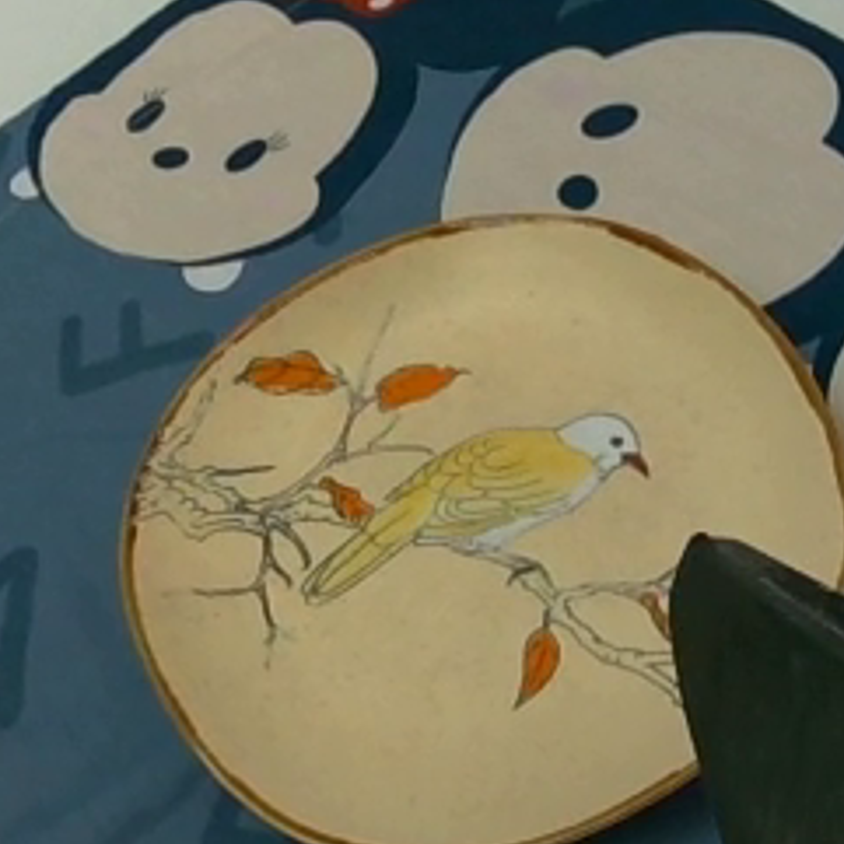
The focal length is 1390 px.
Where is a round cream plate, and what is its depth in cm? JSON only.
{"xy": [492, 537], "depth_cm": 38.5}
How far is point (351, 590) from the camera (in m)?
0.393
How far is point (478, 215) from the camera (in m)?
0.465
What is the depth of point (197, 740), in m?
0.363
